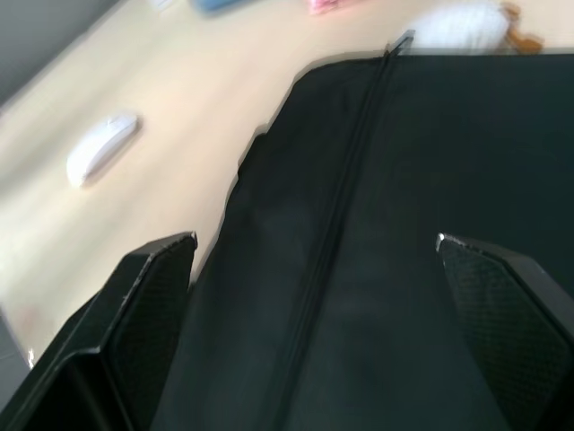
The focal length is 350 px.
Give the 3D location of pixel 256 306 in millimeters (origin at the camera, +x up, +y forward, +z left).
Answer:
(-55, 212, 18)

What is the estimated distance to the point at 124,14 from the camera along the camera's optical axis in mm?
730

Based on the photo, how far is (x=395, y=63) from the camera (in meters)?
0.295

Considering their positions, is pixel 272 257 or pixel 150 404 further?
pixel 272 257

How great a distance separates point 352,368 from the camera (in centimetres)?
17.4

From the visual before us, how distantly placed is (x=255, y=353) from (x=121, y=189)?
0.273 metres

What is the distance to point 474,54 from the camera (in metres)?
0.294

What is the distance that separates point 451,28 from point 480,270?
31.3 centimetres

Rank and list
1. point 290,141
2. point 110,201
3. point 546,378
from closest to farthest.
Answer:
point 546,378, point 290,141, point 110,201

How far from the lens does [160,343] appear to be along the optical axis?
0.245 feet

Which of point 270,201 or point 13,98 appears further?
point 13,98

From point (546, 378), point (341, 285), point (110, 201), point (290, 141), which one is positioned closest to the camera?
point (546, 378)

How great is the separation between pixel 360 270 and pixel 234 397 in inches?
3.81

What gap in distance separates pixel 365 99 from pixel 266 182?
10.7 cm

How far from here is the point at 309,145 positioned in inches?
10.70

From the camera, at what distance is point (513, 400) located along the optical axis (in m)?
0.070

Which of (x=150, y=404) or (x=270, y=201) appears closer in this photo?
(x=150, y=404)

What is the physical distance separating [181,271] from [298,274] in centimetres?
12.8

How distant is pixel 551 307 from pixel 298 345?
0.478 feet

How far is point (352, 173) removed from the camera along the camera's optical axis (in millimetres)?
242

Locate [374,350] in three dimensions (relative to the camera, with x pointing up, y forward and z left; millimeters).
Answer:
(-66, 173, -44)

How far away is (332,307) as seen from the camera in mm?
193

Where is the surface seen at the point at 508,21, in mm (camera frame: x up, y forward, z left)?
(167, 299, -192)
